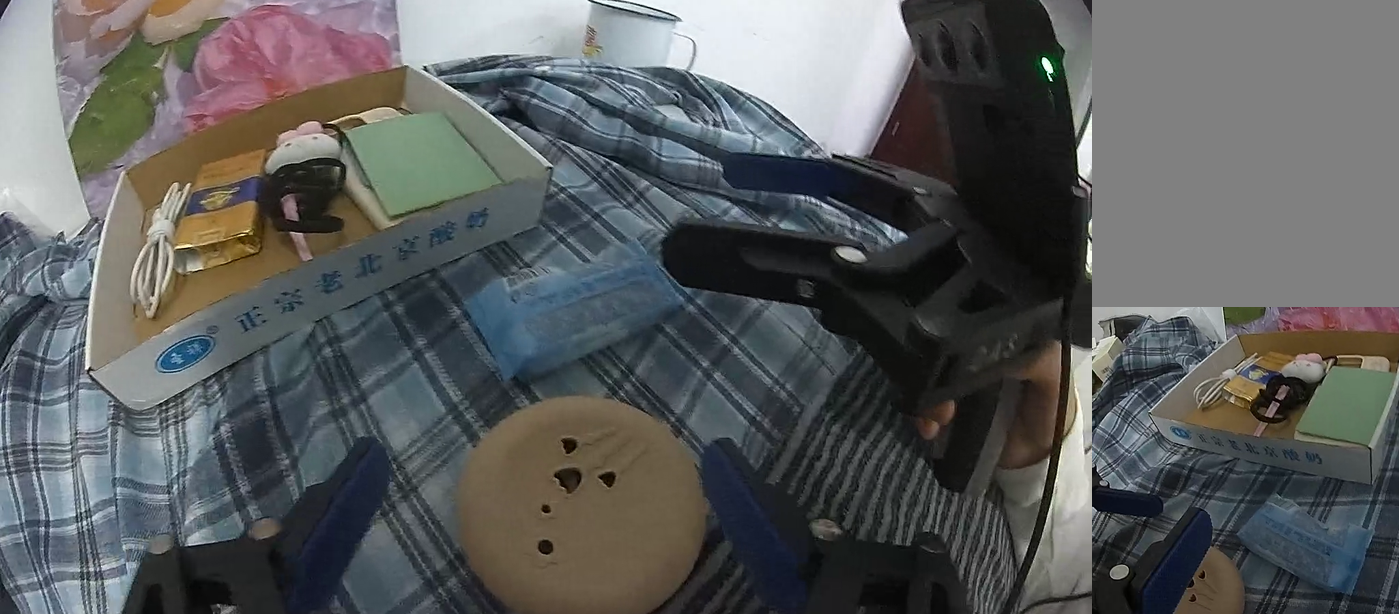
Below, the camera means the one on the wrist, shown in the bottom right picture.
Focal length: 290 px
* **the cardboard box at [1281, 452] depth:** 21.6 centimetres.
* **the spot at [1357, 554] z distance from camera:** 14.0 centimetres.
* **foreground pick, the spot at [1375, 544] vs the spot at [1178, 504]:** The spot at [1375, 544].
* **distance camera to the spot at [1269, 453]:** 22.6 centimetres.
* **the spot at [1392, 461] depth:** 20.2 centimetres.
